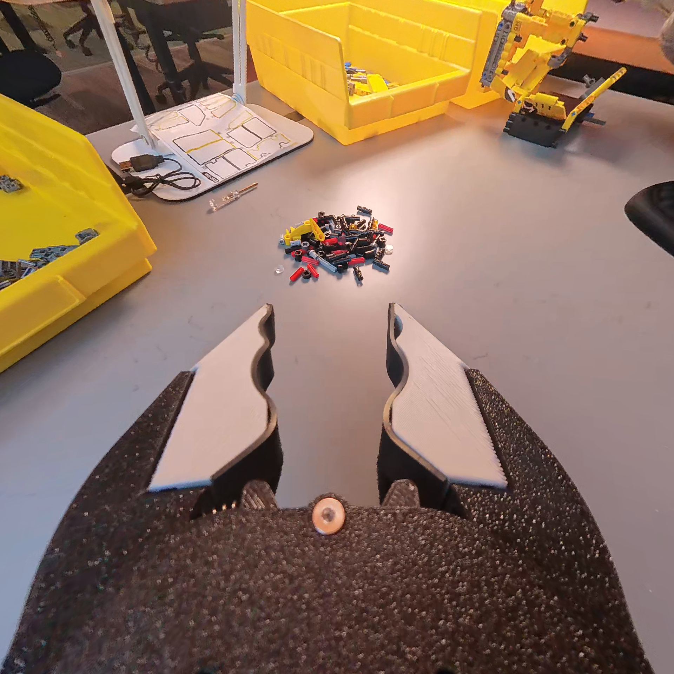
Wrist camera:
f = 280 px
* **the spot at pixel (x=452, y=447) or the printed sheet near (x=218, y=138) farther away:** The printed sheet near (x=218, y=138).
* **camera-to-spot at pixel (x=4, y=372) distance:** 20.1 cm.
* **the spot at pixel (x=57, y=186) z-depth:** 25.2 cm.
